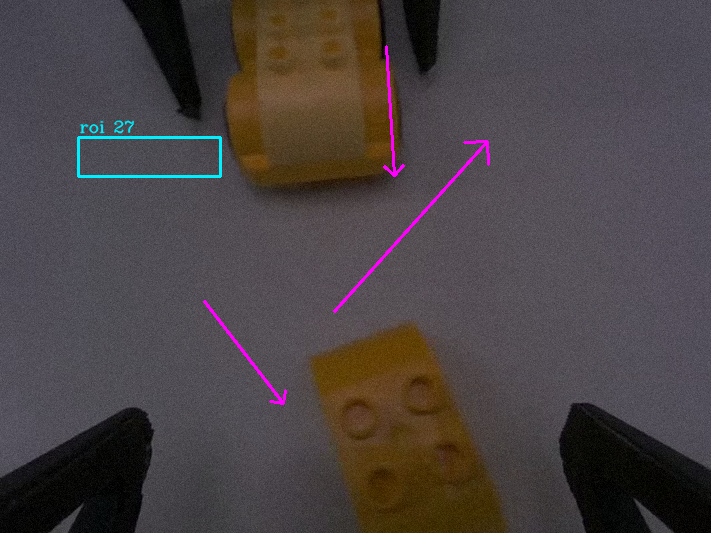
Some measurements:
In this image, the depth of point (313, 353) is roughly 13.5 cm.
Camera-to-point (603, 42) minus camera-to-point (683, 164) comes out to 3.1 cm.
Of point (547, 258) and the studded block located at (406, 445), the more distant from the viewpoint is point (547, 258).
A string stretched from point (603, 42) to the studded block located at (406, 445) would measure 19.7 cm.
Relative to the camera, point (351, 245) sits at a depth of 15.1 cm.
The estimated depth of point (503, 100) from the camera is 17.9 cm.
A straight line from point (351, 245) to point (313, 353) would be 4.0 cm long.
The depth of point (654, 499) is 6.7 cm.
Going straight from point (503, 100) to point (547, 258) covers 7.4 cm.
